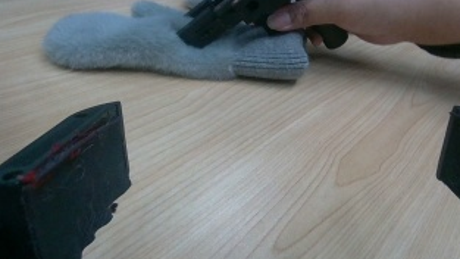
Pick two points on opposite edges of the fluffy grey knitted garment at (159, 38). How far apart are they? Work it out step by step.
Actual span ≈ 21.5 cm
Opposite edges: (50, 30), (305, 50)
Span in pixels = √((305 - 50)² + (50 - 30)²) = 256 px
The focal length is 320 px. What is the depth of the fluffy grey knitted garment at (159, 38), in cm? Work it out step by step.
Distance from the camera = focal length · actual span / span in pixels = 320 · 21.5 / 256 = 26.9 cm
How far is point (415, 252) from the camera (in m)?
0.16
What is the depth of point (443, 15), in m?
0.26
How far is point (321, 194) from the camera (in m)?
0.18
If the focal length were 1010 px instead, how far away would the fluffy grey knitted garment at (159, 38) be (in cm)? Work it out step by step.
Distance from the camera = focal length · actual span / span in pixels = 1010 · 21.5 / 256 = 84.8 cm
